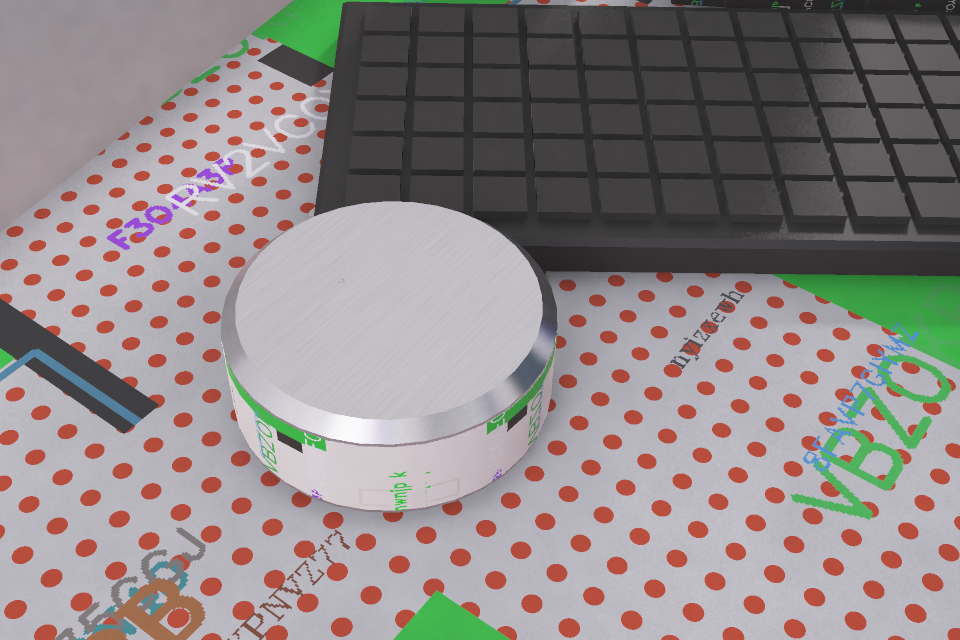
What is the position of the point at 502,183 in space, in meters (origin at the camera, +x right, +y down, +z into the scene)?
(0.007, -0.041, 0.364)

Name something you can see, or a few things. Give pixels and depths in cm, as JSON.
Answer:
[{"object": "can", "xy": [390, 355], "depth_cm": 29.0}]

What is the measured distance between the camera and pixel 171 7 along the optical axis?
0.402 metres

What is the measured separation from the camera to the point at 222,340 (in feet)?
0.977

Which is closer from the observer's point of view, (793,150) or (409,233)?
(409,233)

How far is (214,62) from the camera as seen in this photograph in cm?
43.5

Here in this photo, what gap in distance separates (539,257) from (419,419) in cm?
9.4

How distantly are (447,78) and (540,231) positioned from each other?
78mm

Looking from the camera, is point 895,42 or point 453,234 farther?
point 895,42

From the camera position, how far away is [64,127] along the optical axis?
37.8 centimetres

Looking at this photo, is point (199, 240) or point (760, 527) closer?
point (760, 527)

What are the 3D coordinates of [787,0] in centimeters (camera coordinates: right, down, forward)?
(11.8, -12.3, 46.3)

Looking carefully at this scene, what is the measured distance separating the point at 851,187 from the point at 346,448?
0.183m

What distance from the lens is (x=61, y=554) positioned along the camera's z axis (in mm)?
290

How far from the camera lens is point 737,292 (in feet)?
1.176

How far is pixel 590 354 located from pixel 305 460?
9.2 cm

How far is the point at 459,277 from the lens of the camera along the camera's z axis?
310 millimetres

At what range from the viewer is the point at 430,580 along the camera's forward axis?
0.288m
